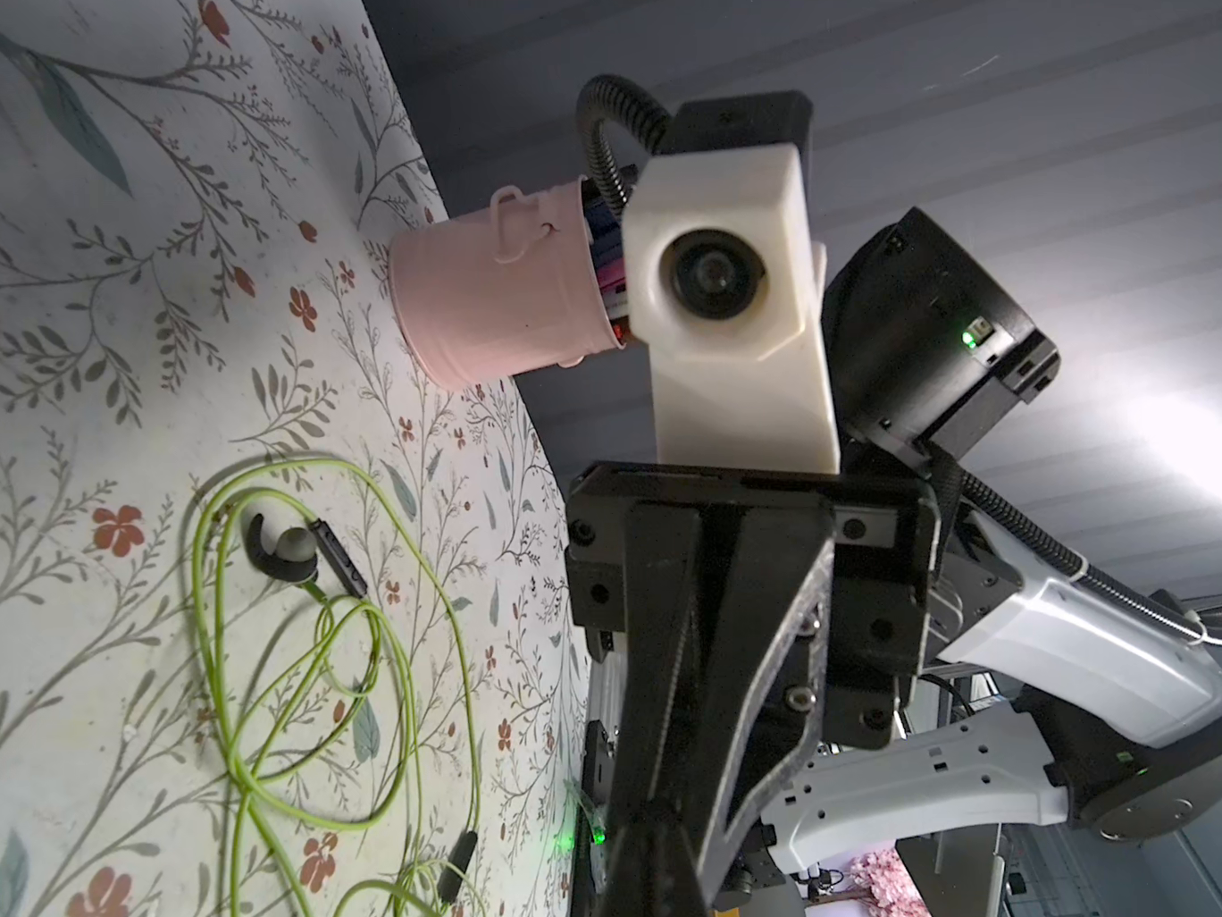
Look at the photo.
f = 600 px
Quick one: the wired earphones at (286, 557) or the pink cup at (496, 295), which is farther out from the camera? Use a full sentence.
Looking at the pink cup at (496, 295) and the wired earphones at (286, 557), the one further back is the pink cup.
